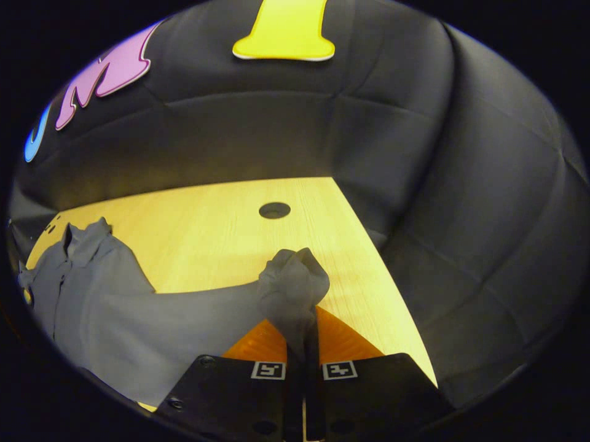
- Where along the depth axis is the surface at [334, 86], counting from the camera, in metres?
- 0.260 metres.
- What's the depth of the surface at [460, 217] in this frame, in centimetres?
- 26.6 centimetres.
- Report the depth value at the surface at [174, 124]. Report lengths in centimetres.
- 27.3 centimetres.
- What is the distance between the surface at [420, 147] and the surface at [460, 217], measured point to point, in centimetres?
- 18.6 centimetres.
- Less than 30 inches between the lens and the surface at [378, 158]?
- Yep.
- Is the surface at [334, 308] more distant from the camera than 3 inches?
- Yep.
